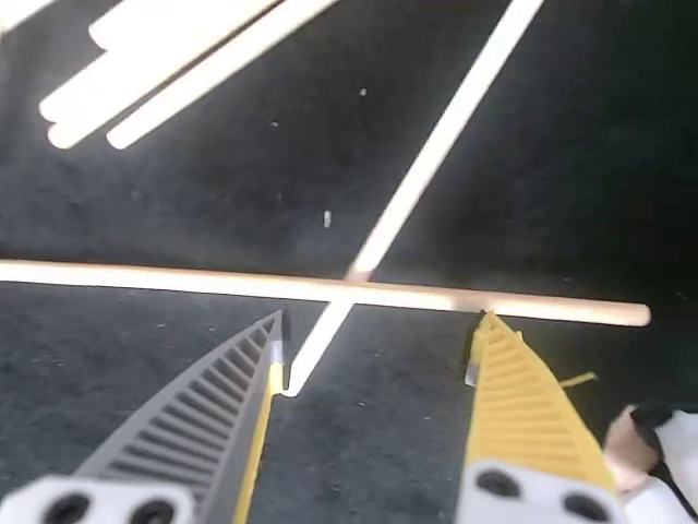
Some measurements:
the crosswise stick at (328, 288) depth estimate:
14 cm
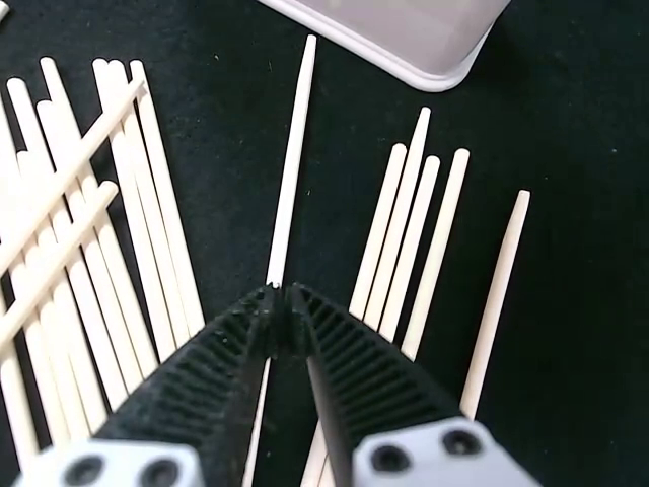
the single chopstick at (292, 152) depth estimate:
18 cm
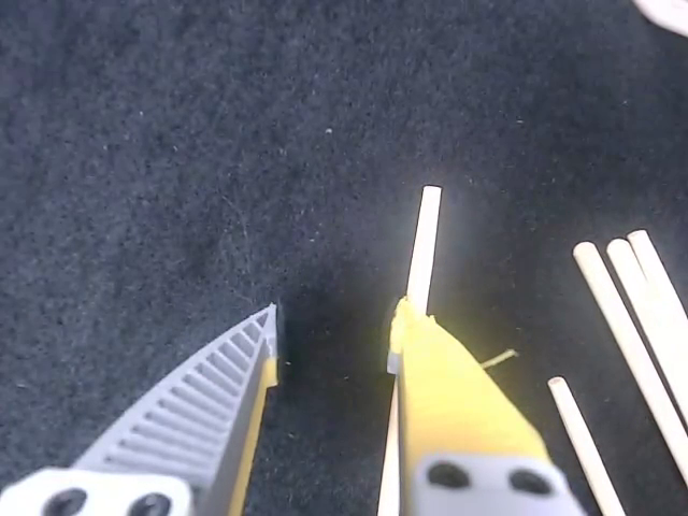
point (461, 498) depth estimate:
7 cm
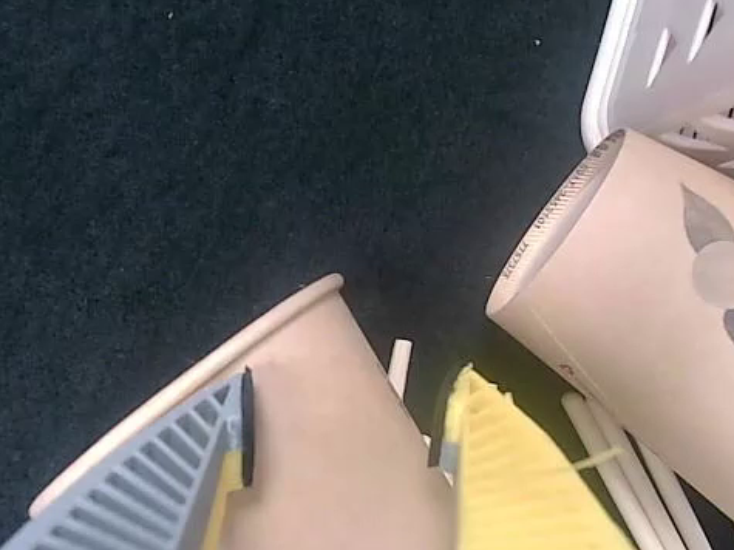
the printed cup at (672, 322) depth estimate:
14 cm
